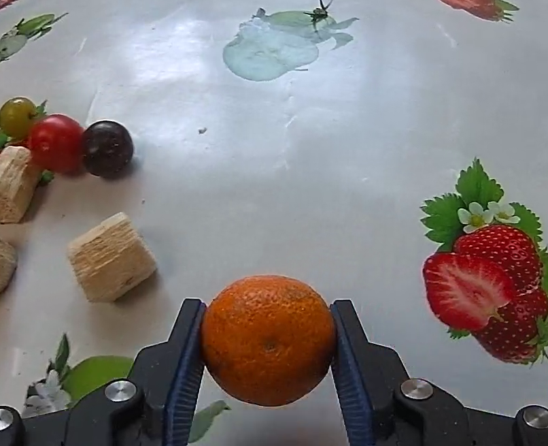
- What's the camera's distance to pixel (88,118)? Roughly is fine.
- From the viewpoint of this photo, pixel (88,118) is 0.23 meters away.
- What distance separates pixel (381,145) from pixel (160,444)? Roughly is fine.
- From pixel (381,145) to pixel (160,444) it is 0.17 meters.
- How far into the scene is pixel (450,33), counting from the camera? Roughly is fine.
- The camera is separated from pixel (450,33) by 0.25 meters.
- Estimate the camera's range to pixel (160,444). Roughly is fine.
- The z-distance from the camera to pixel (160,444) is 0.07 meters.
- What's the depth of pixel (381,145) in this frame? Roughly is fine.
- From where the picture was taken, pixel (381,145) is about 0.20 meters away.
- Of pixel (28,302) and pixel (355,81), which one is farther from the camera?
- Measured from the camera, the farther of pixel (355,81) and pixel (28,302) is pixel (355,81).
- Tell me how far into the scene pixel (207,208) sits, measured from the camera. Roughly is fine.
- Looking through the camera, pixel (207,208) is about 0.18 meters away.
